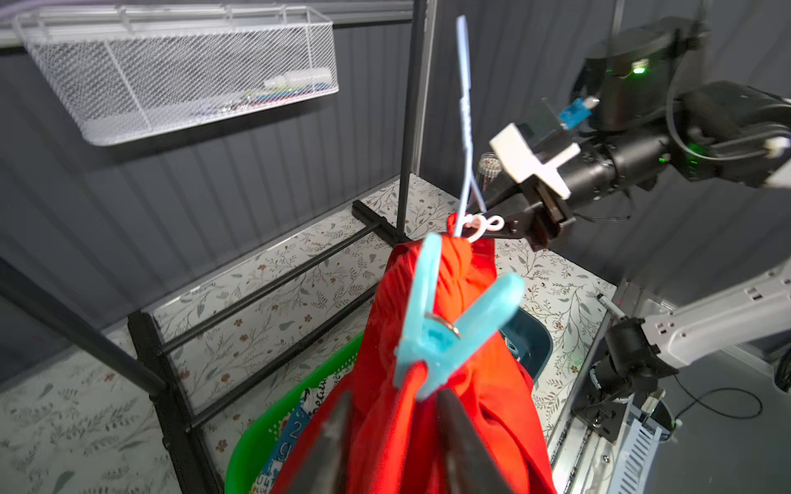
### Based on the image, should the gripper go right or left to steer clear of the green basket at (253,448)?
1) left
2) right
2

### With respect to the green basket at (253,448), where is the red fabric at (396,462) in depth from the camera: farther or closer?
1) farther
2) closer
2

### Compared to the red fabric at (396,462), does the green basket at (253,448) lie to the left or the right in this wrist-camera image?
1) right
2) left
2

